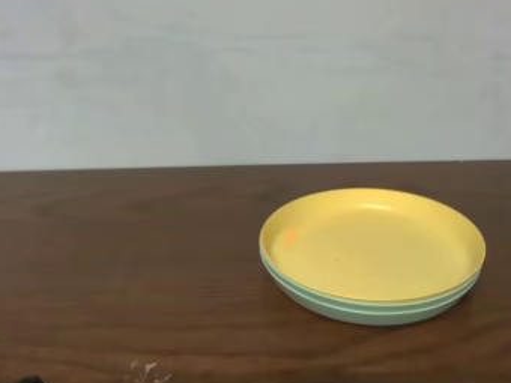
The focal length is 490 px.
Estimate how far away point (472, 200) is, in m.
0.526
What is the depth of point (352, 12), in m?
0.535
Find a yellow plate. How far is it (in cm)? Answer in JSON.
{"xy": [374, 245], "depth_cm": 44.4}
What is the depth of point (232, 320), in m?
0.366
